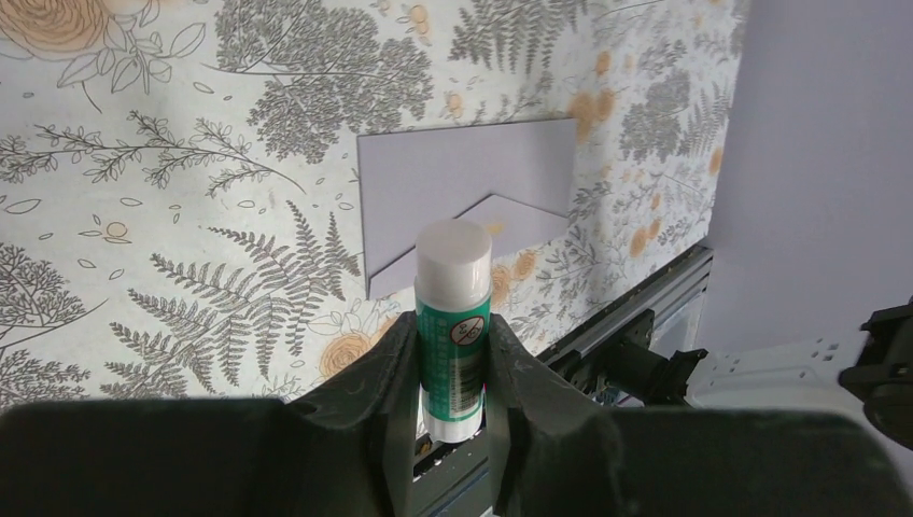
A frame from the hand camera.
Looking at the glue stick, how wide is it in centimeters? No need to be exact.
2 cm

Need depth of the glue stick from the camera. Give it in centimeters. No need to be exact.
11 cm

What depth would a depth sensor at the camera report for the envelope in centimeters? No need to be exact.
36 cm

